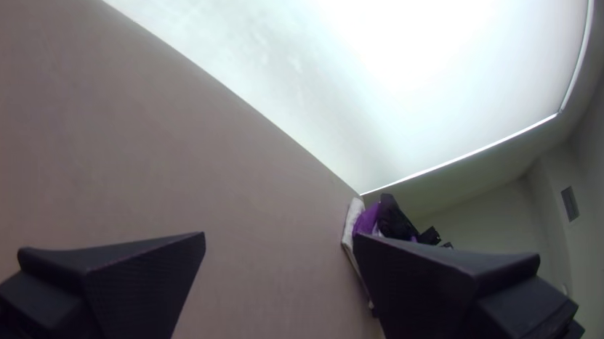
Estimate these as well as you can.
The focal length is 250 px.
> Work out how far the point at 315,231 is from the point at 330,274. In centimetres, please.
Estimated: 9.5cm.
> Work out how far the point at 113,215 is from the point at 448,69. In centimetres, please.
Estimated: 80.6cm.
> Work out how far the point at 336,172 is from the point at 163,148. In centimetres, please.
Estimated: 80.9cm.
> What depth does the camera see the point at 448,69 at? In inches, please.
It's about 23.7in away.
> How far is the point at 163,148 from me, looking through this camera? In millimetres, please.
Its depth is about 235mm.
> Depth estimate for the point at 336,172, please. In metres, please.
I'd say 0.992m.
